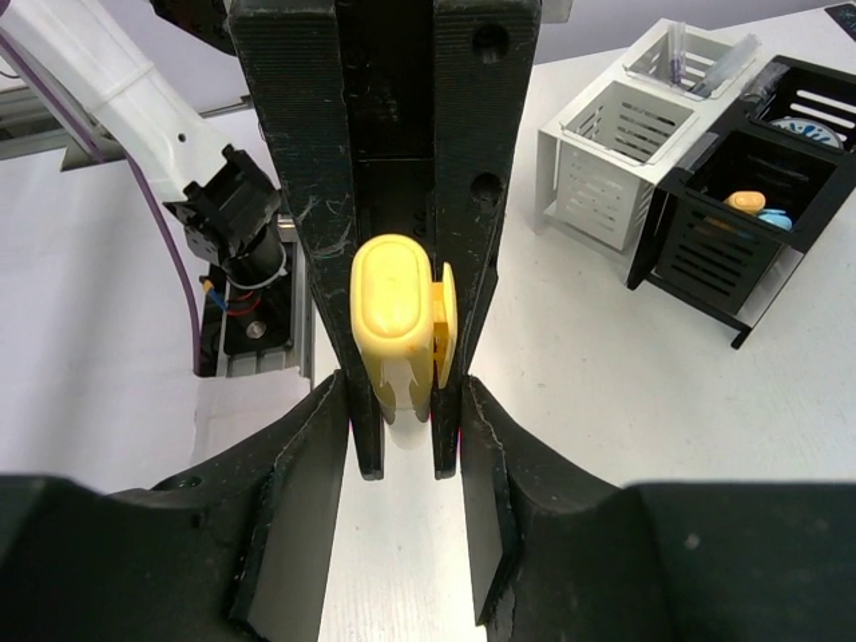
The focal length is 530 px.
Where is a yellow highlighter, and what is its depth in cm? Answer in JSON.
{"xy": [403, 313], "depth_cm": 8.6}
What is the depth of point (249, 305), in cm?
53.0
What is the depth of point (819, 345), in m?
0.435
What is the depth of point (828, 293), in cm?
45.8
